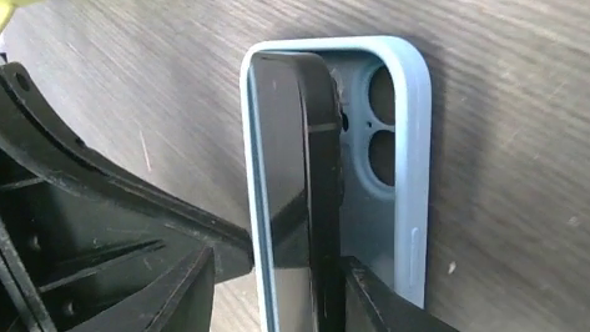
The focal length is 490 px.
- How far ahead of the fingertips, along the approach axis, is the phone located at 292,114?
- Looks like 1.7 cm.
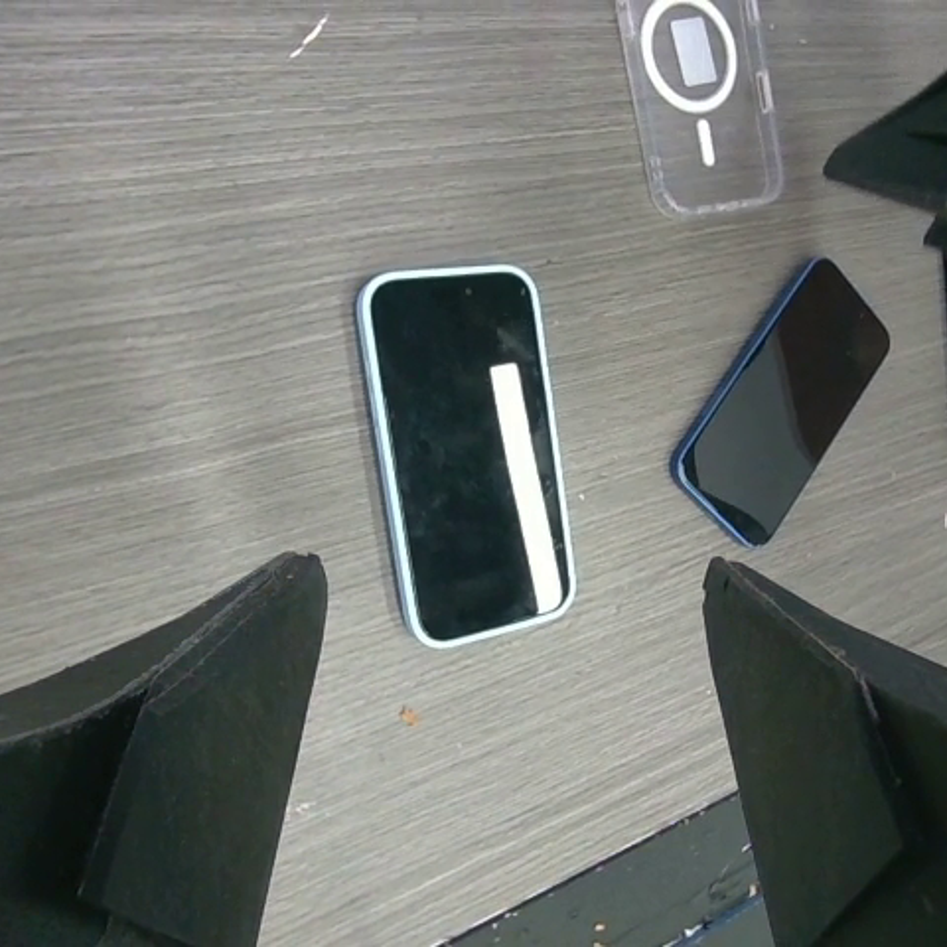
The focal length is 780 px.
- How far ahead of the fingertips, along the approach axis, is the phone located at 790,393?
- Looks like 20.0 cm.
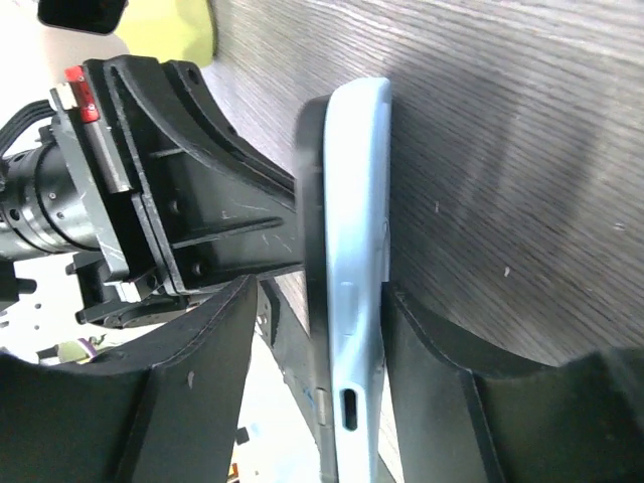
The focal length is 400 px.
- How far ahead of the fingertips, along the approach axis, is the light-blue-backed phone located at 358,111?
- Looks like 1.3 cm.
